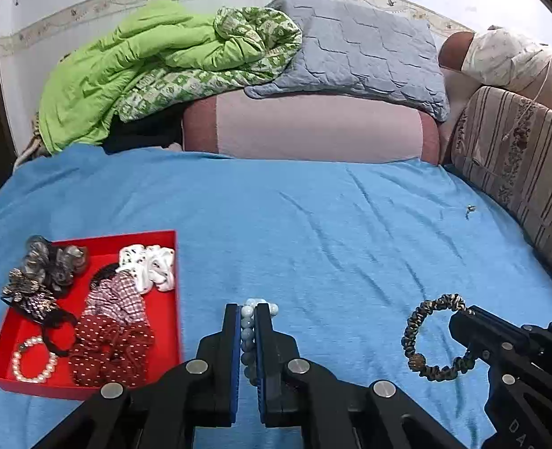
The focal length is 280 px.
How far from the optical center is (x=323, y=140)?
2.391 feet

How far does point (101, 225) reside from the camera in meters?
0.41

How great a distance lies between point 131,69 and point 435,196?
88.4cm

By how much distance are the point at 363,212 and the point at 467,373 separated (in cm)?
35.2

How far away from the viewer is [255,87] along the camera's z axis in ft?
2.21

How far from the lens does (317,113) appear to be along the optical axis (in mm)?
704

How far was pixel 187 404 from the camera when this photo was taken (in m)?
0.06

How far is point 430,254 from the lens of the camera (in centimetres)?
42.9

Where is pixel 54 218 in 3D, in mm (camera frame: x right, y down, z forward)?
(-428, -19, 409)

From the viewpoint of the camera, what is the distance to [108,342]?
222 millimetres

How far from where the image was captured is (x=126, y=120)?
662 millimetres

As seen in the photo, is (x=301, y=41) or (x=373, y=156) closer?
(x=301, y=41)

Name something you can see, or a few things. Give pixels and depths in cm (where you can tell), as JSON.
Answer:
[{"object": "pearl bracelet", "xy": [31, 360]}, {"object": "red tray", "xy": [170, 309]}, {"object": "pale bead bracelet", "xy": [250, 322]}, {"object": "blue bed cover", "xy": [340, 233], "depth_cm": 46.2}]

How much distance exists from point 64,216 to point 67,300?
23.0 cm

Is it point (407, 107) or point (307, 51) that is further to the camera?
point (407, 107)

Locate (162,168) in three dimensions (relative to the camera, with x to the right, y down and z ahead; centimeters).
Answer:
(-26.7, -13.5, 60.7)

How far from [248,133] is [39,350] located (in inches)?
26.01

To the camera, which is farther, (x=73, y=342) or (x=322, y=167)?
(x=322, y=167)
